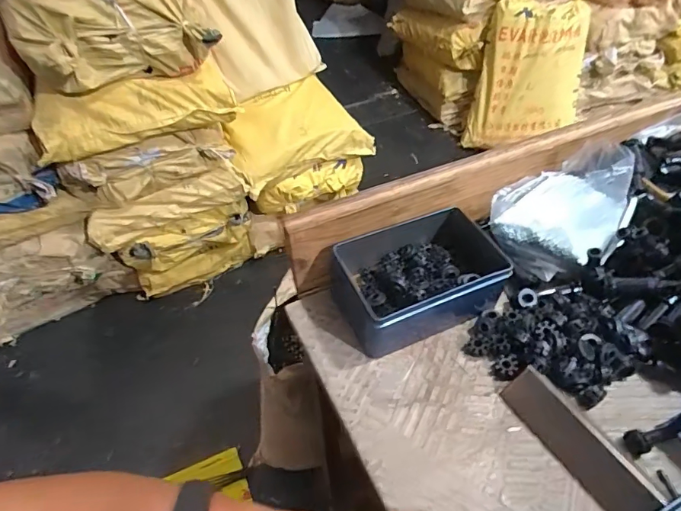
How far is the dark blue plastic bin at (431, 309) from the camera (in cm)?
44.6
